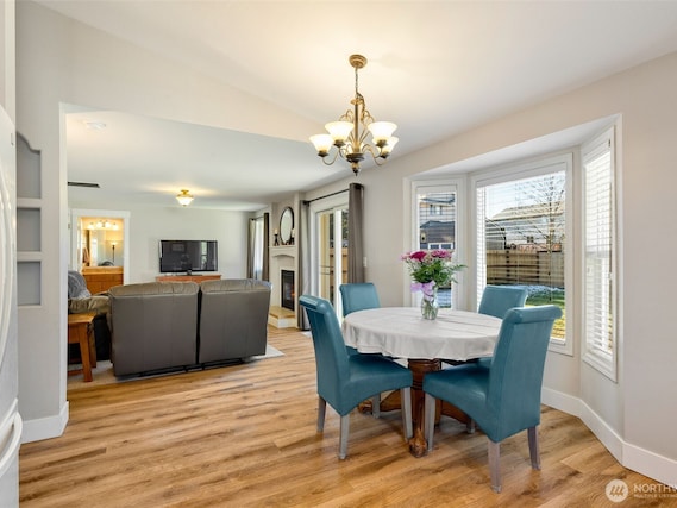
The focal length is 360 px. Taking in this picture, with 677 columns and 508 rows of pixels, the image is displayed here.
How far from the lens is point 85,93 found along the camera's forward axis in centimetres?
263

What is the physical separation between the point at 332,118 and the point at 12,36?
2353mm

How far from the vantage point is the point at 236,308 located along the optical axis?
4.01 m

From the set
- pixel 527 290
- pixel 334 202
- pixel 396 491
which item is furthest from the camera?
pixel 334 202

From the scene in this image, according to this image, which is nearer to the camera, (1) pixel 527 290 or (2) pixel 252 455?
(2) pixel 252 455

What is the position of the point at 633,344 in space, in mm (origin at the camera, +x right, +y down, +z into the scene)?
(1764, 541, 2183)

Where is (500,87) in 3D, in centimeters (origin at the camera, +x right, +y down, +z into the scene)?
(116, -119, 260)

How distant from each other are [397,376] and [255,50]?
2.51 metres

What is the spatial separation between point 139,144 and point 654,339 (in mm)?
4395

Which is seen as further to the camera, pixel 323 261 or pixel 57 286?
pixel 323 261

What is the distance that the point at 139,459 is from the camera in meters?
2.23

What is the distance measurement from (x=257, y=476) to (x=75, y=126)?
10.6ft

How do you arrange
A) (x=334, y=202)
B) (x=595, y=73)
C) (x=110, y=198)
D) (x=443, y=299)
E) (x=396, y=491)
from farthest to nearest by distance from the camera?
(x=110, y=198) → (x=334, y=202) → (x=443, y=299) → (x=595, y=73) → (x=396, y=491)

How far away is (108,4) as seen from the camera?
2.38m

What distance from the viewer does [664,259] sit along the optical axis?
205 centimetres

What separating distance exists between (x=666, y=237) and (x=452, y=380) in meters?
1.44

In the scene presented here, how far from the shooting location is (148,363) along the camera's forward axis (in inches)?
144

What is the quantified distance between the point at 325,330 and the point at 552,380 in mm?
2156

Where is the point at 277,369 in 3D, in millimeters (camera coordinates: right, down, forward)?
(-672, 1274, 3980)

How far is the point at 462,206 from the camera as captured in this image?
390 centimetres

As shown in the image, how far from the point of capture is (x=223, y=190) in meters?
6.07

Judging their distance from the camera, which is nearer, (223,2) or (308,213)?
(223,2)

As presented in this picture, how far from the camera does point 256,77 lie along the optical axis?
9.81 feet
